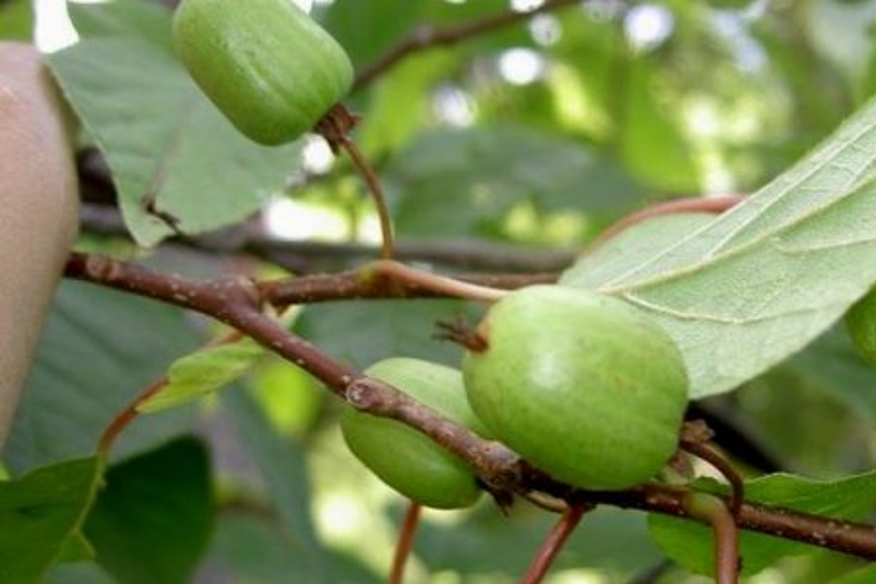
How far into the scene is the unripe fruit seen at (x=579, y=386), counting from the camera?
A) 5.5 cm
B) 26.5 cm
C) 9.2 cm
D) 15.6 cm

B

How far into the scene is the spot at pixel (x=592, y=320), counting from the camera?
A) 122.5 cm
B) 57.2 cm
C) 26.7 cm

C

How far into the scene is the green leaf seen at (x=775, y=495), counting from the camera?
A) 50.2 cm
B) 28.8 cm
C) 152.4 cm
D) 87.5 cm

B

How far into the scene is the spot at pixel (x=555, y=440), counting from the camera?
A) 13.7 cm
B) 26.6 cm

B

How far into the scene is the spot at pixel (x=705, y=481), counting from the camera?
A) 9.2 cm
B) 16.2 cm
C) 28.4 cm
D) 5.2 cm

C

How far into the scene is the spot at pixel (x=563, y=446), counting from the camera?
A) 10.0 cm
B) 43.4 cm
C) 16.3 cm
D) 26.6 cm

D

